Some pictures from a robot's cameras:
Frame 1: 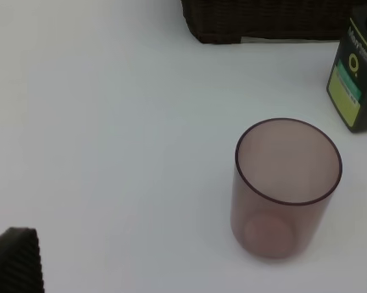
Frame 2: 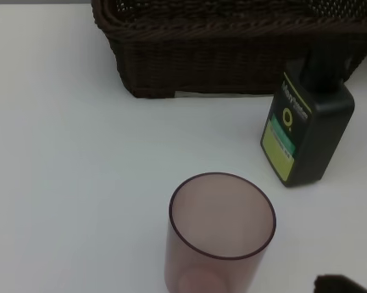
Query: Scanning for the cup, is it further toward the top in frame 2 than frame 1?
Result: no
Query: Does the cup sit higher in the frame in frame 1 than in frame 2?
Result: yes
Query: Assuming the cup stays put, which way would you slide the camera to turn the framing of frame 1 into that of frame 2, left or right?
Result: right
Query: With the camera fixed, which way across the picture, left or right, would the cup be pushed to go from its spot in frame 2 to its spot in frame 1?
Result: right
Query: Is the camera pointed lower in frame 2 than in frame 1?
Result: no
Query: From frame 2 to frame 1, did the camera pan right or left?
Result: left
